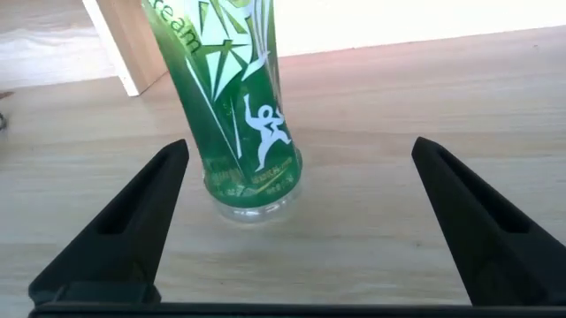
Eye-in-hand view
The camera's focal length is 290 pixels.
Depth estimate for point (80, 65), please. No need to be exact.
Answer:
21 inches
Compute the depth of point (237, 145) in camera coordinates. No need to be exact.
Answer:
7 inches
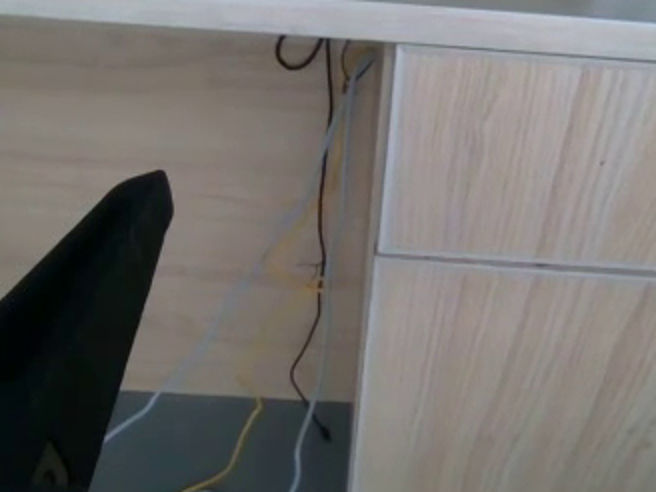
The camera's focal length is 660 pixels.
Depth estimate for point (207, 393), please. No need to be exact.
Answer:
51 inches
Compute the depth of point (141, 415) in camera coordinates. No need to be exact.
Answer:
50 inches
